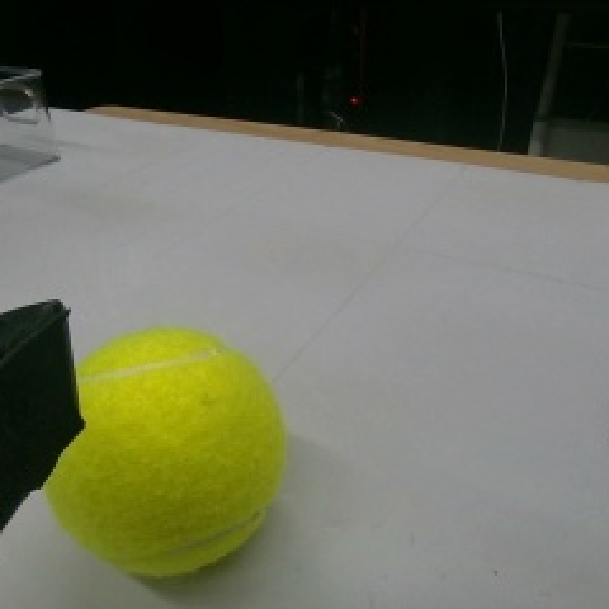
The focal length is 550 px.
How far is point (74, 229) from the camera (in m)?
0.356
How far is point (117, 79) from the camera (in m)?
1.287
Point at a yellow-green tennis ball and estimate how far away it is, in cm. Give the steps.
Pixel: (163, 480)
Opposite edges: (139, 571), (202, 333)
Size in pixels = sqrt((202 - 139)**2 + (571 - 333)**2) = 246 px
Physical size ~ 6.1 cm
Depth = focal length * physical size / size in pixels = 550 * 6.1 / 246 = 13.6 cm
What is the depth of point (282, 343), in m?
0.248
